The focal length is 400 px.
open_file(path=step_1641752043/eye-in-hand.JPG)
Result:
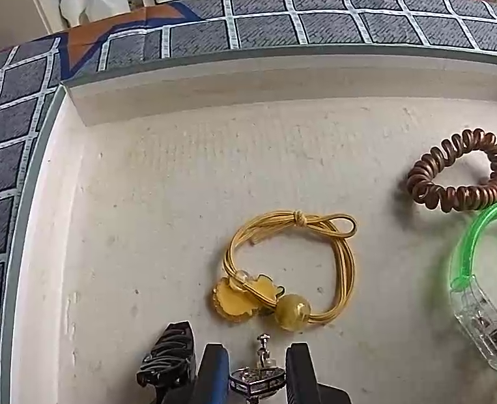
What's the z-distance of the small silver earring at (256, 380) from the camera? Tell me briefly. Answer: Roughly 129mm.
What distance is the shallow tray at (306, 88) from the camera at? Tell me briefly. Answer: 206mm from the camera.
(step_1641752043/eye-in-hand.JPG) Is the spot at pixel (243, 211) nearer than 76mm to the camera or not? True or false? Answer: false
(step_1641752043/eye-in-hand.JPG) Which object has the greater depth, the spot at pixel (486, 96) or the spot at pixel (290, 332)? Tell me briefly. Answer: Looks like the spot at pixel (486, 96).
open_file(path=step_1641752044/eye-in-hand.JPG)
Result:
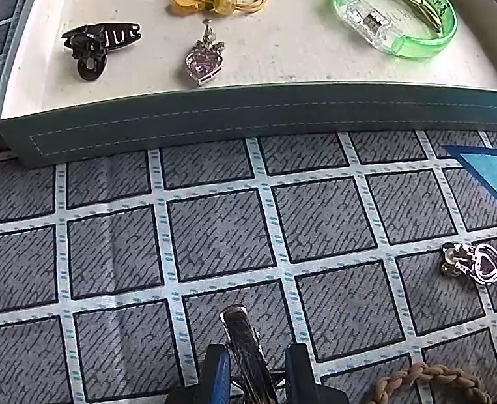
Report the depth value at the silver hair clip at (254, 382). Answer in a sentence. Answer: It's 115mm away.
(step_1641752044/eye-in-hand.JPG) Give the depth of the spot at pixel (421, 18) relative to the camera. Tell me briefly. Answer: Roughly 230mm from the viewpoint.
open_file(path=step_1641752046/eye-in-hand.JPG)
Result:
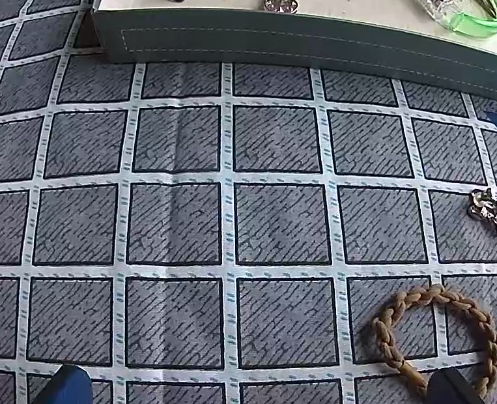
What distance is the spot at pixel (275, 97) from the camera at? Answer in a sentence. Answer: The camera is 184mm from the spot at pixel (275, 97).
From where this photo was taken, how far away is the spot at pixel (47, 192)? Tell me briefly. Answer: 162mm.
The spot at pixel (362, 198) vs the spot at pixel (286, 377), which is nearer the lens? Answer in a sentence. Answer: The spot at pixel (286, 377) is closer.
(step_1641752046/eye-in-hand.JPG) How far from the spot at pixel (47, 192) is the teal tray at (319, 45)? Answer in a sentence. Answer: My estimate is 139mm.
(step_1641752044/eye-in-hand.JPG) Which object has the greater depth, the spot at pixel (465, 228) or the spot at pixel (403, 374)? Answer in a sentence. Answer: The farther one is the spot at pixel (465, 228).
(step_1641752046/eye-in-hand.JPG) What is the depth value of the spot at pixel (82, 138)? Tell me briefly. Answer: Maybe 170mm.
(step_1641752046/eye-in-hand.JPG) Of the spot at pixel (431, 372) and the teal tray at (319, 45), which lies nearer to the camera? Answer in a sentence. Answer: That would be the spot at pixel (431, 372).
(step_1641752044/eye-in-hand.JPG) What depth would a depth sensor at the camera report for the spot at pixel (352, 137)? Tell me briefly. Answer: Roughly 184mm.
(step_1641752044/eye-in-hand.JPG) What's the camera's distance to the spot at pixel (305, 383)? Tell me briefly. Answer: About 91mm from the camera.
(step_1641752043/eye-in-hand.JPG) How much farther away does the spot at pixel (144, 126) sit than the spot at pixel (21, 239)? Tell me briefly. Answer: Approximately 63mm.
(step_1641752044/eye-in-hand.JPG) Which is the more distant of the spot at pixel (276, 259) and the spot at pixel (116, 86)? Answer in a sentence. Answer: The spot at pixel (116, 86) is more distant.
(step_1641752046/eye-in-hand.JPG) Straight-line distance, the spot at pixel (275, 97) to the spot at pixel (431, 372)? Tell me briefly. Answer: About 138mm, straight-line.
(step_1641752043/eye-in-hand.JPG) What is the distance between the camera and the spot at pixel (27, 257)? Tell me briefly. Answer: Somewhere near 145mm.
